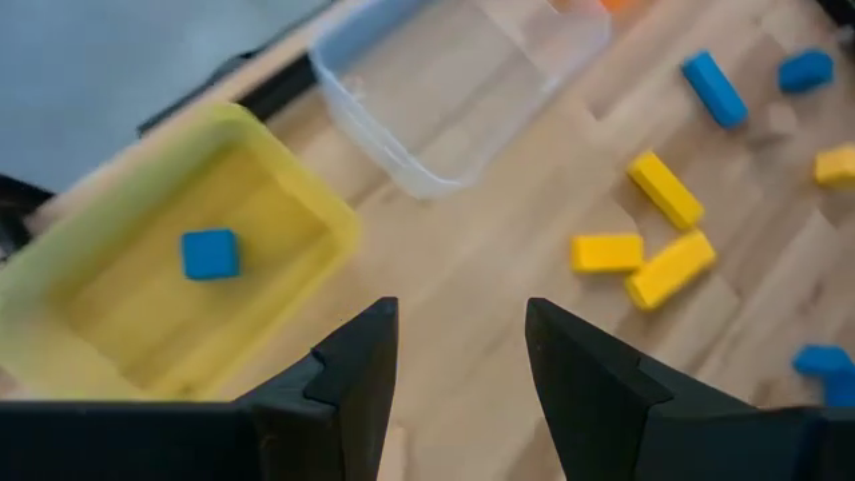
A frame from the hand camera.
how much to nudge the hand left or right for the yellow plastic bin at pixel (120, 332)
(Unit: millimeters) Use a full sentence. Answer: The left/right gap between the gripper fingers and the yellow plastic bin at pixel (120, 332) measures 219 millimeters to the left.
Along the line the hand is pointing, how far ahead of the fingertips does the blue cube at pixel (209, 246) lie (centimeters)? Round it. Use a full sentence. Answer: The axial distance from the jaws to the blue cube at pixel (209, 246) is 17 centimeters.
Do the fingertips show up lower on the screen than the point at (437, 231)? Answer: Yes.
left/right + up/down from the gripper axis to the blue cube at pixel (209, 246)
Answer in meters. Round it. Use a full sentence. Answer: To line the gripper up with the blue cube at pixel (209, 246) in its own frame, it should move 0.15 meters to the left and 0.04 meters down.
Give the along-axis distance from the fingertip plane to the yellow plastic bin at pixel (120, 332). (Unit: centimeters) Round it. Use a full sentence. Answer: In the gripper's forward direction, the gap from the tips to the yellow plastic bin at pixel (120, 332) measures 15 centimeters.
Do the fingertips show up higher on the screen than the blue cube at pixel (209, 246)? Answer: No.
